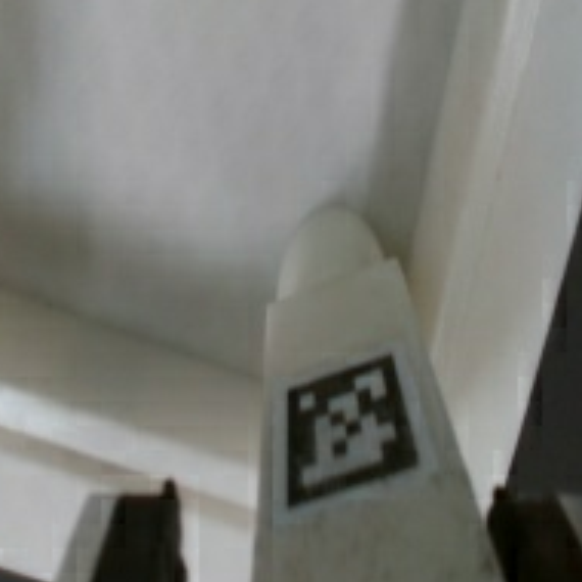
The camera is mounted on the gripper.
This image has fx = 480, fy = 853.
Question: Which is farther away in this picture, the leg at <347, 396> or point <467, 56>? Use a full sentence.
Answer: In this photo, of the leg at <347, 396> and point <467, 56>, the more distant one is point <467, 56>.

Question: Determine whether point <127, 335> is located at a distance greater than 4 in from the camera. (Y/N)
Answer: Y.

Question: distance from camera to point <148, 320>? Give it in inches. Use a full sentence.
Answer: Point <148, 320> sits 5.6 in from the camera.

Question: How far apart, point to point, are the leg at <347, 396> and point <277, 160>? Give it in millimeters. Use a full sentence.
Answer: Between the leg at <347, 396> and point <277, 160>, the distance is 58 mm.

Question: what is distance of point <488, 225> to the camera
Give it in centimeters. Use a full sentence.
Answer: Looking through the camera, point <488, 225> is about 10.9 cm away.

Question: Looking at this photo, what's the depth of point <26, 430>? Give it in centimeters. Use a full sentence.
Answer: The depth of point <26, 430> is 12.4 cm.

